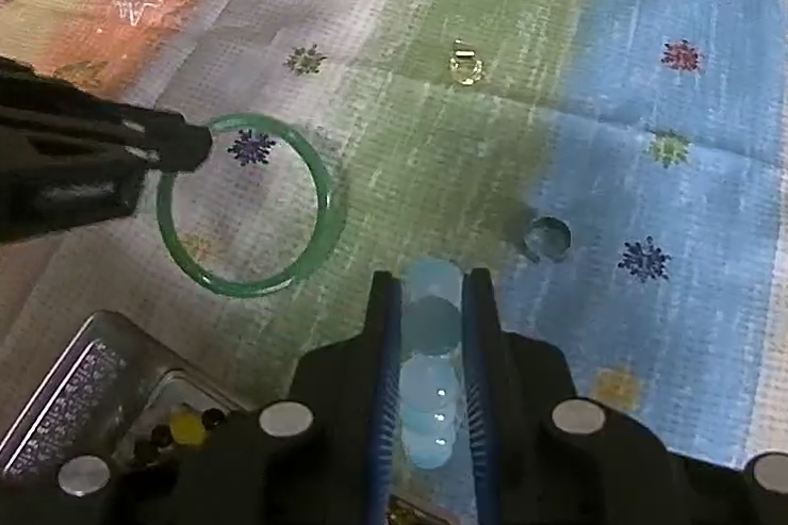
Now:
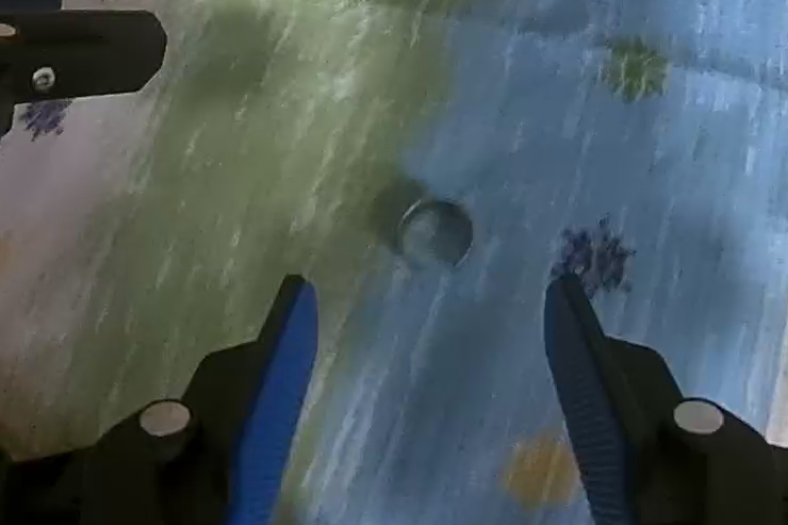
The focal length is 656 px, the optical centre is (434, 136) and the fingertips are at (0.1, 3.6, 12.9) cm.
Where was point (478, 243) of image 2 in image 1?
[572, 248]
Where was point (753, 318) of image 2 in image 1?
[747, 301]
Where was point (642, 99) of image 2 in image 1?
[674, 166]
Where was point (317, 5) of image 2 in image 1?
[464, 96]
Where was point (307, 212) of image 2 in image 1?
[459, 226]
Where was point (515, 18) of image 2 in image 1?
[595, 113]
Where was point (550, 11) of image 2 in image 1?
[616, 110]
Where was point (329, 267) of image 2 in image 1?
[474, 261]
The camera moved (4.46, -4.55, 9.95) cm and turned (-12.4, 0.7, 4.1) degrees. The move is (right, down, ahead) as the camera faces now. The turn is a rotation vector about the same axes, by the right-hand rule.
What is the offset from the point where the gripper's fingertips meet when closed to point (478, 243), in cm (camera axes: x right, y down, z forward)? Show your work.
Match in image 1: (572, 248)
Lens distortion: small
Without the rotation = (572, 248) rotated by (12.4, -0.7, -4.1) degrees = (565, 95)
Shift in y = 95 - 243 = -148 px
Pixels from centre = 95 - 136 = -41 px
Depth = (focal length * move down - pixels from centre * move ahead) / shift = (656 * (-4.55) - (-41) * 9.95) / (-148) = (-2984.8 - (-407.95)) / (-148) = -2576.85 / (-148) = 17.4 cm
Right of the camera = (x - centre x) * depth / focal length = (478 - 434) * 17.4 / 656 = 1.2 cm
Down from the camera = (y - centre y) * depth / focal length = (243 - 136) * 17.4 / 656 = 2.8 cm
Offset = (right, down, depth) - fingertips = (1.2, 2.8, 17.4) - (0.1, 3.6, 12.9) = (1.1, -0.8, 4.5) cm
Between the fingers? no
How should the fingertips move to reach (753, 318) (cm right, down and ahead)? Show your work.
Match in image 1: (747, 301)
Lens distortion: large, but it mostly cancels out here
Without the rotation = (747, 301) rotated by (12.4, -0.7, -4.1) degrees = (735, 134)
Shift in y = 134 - 318 = -184 px
Pixels from centre = 134 - 136 = -2 px
Depth = (focal length * move down - pixels from centre * move ahead) / shift = (656 * (-4.55) - (-2) * 9.95) / (-184) = (-2984.8 - (-19.9)) / (-184) = -2964.9 / (-184) = 16.1 cm
Right of the camera ~ 8.8 cm
Down from the camera ~ 5.0 cm
Offset = (right, down, depth) - fingertips = (8.8, 5.0, 16.1) - (0.1, 3.6, 12.9) = (8.7, 1.4, 3.2) cm
Between the fingers? no
